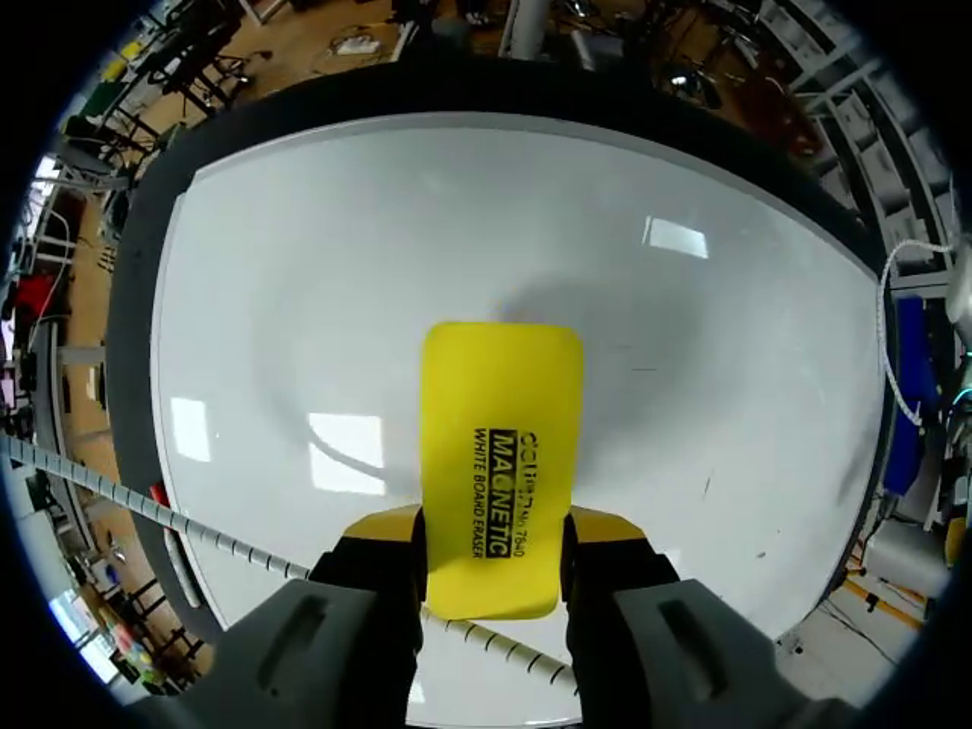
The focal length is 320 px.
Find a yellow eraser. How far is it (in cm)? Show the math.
Position in the image: (501, 426)
Edge pixels: (419, 471), (574, 471)
Size in pixels = 574 - 419 = 155 px
Real size ≈ 4.5 cm
Distance = focal length · real size / size in pixels = 320 · 4.5 / 155 = 9.3 cm
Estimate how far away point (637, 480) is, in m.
0.176
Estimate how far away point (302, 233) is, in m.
0.161
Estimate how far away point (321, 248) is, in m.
0.162
